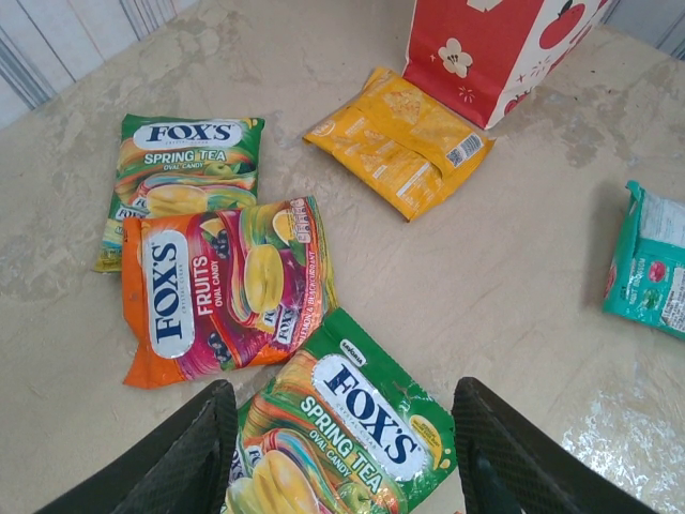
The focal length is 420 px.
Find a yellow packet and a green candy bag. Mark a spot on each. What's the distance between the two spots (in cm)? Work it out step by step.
Yellow packet: pixel (393, 136), depth ~ 40.2 cm
Green candy bag: pixel (179, 166), depth ~ 36.7 cm
Offset across the image ~ 19.7 cm
Depth offset = 40.2 - 36.7 = 3.5 cm
Straight-line distance = sqrt(offset across the image**2 + depth offset**2) = sqrt(19.7**2 + 3.5**2) = 20.0 cm
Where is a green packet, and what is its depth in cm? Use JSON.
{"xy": [645, 286], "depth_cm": 32.9}
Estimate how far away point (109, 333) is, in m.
0.33
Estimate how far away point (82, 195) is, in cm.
38.5
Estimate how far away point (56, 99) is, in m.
0.43
